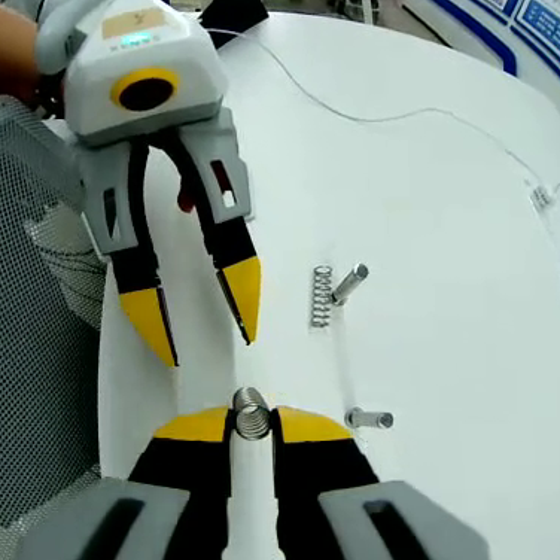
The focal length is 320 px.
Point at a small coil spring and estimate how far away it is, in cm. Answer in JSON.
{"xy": [323, 271], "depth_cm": 27.0}
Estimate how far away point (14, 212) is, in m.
0.20
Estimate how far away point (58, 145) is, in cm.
22.7
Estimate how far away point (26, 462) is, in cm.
15.7
